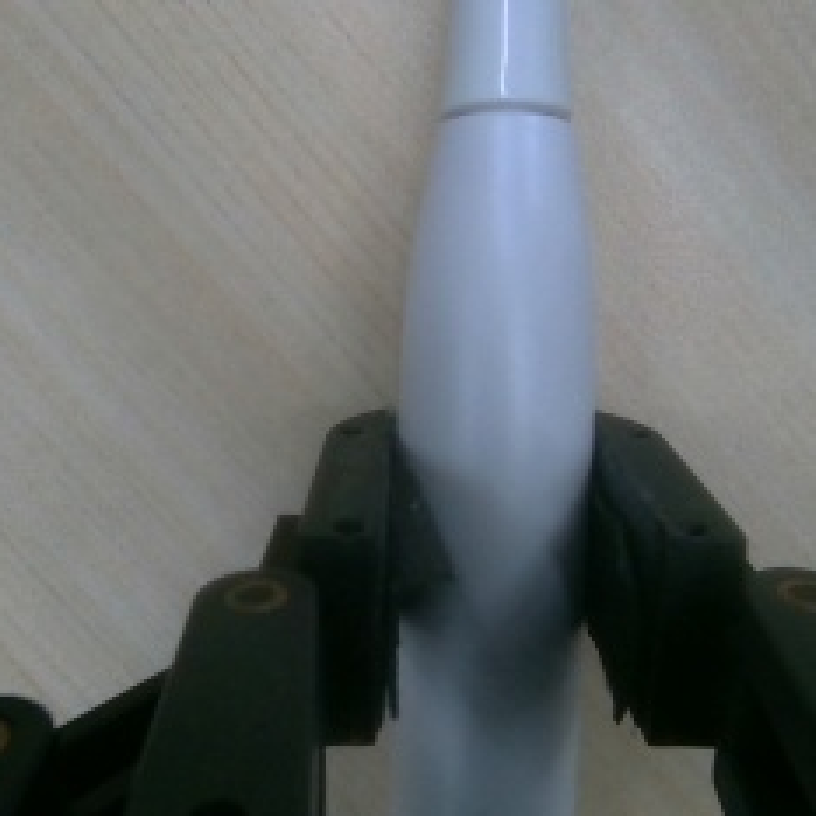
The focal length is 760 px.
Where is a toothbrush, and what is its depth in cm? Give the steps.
Pixel: (495, 408)
Opposite edges: (400, 419), (593, 421)
Apparent size = √((593 - 400)² + (421 - 419)²) = 193 px
Actual size ≈ 2.2 cm
Depth = focal length × actual size / apparent size = 760 × 2.2 / 193 = 8.7 cm
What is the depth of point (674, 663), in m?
0.074
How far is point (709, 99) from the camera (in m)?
0.106
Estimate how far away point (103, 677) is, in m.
0.121
